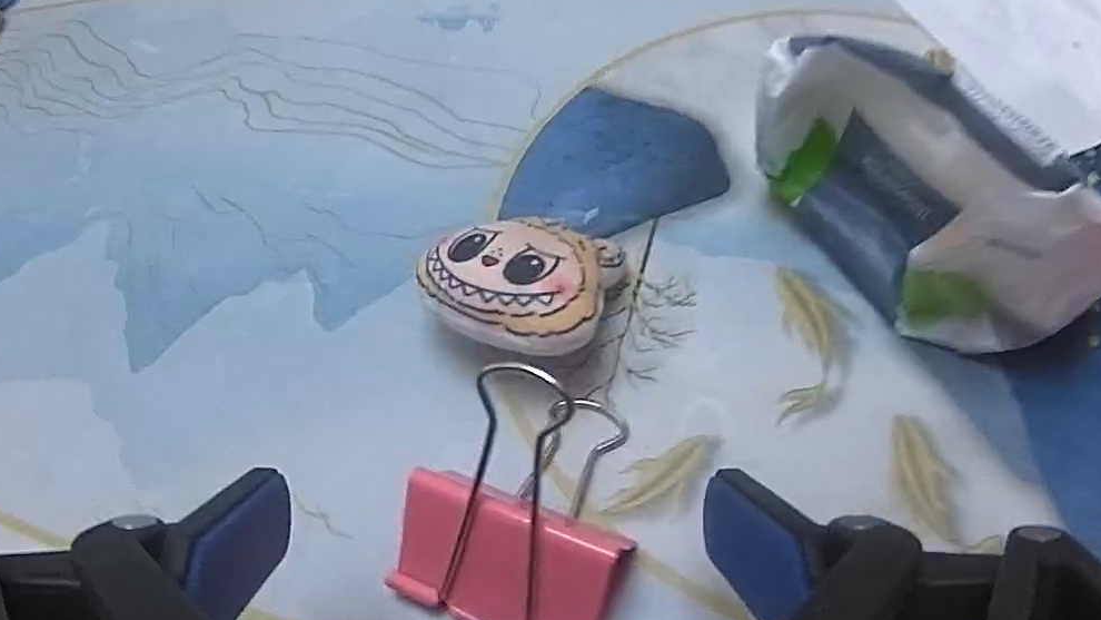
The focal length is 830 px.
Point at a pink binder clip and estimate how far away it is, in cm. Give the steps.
Location: (515, 570)
Edges: (446, 473), (630, 554)
Span in the image = √((630 − 446)² + (554 − 473)²) = 201 px
Actual span ≈ 4.6 cm
Distance = focal length × actual span / span in the image = 830 × 4.6 / 201 = 19.0 cm
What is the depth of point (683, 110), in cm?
28.6
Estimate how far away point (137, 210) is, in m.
0.302
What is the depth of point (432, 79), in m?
0.319
